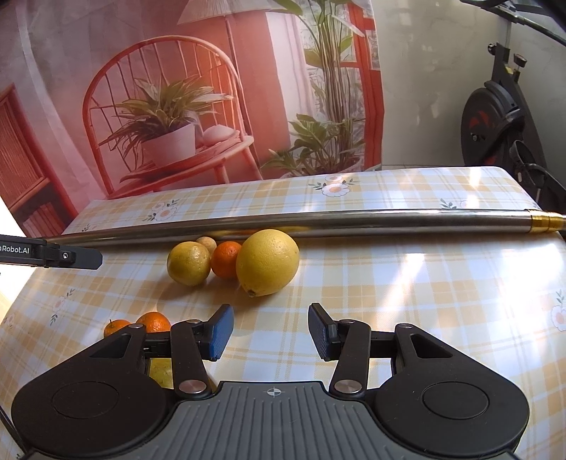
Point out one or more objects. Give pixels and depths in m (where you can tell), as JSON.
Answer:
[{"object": "yellow fruit", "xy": [161, 373]}, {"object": "metal pole", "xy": [354, 221], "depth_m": 0.261}]

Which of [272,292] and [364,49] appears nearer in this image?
[272,292]

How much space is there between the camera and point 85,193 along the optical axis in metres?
0.560

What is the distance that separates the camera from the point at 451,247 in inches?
9.23

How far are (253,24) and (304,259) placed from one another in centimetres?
61.0

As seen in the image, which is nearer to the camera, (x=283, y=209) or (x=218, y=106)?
(x=283, y=209)

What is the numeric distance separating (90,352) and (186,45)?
655mm

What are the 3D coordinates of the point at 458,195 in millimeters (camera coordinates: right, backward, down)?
(260, -294, -73)

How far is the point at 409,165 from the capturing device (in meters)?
1.217

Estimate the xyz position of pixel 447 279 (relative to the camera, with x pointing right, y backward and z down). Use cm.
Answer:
(16.7, -21.0, 3.0)

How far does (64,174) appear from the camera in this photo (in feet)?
1.646

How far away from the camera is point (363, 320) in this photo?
0.206 meters

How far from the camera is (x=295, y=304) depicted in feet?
0.765

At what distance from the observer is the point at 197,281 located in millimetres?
256

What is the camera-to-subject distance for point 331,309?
222mm

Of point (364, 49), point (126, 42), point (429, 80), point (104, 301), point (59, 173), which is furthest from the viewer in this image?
point (429, 80)

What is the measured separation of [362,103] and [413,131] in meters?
0.563

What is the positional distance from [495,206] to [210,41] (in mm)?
661
